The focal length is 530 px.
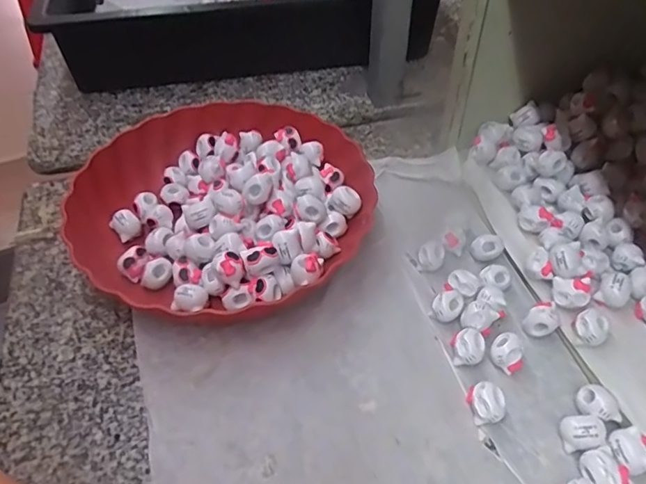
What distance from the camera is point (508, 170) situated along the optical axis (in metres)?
0.459

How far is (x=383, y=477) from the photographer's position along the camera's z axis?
0.323 meters

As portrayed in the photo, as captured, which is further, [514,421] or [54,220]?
[54,220]

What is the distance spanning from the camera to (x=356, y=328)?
1.318 ft

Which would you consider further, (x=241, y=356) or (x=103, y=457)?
(x=241, y=356)

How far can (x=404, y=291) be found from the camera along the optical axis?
42.2 centimetres

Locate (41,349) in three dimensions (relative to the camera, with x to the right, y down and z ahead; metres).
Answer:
(-0.206, 0.079, 0.389)

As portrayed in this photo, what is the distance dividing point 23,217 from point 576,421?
47.4 centimetres

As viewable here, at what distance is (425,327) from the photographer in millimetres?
396

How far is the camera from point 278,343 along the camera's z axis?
0.387 m

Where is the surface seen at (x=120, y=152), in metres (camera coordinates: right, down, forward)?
(-0.183, -0.081, 0.479)

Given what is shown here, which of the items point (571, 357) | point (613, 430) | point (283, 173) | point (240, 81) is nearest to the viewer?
point (613, 430)

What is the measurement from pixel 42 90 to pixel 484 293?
54.3 centimetres

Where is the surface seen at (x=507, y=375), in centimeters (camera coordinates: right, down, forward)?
(12.9, 9.3, 37.1)

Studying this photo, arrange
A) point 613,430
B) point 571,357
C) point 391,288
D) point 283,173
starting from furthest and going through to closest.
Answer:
point 283,173
point 391,288
point 571,357
point 613,430

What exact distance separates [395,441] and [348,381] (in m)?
0.052

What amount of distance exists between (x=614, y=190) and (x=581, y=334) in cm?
14.8

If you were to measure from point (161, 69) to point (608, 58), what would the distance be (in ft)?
1.762

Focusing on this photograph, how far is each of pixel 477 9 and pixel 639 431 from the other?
320mm

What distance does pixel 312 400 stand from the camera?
35.8cm

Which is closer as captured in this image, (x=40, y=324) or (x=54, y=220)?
(x=40, y=324)

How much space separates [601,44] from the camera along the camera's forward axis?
46.2 centimetres

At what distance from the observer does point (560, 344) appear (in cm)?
38.7
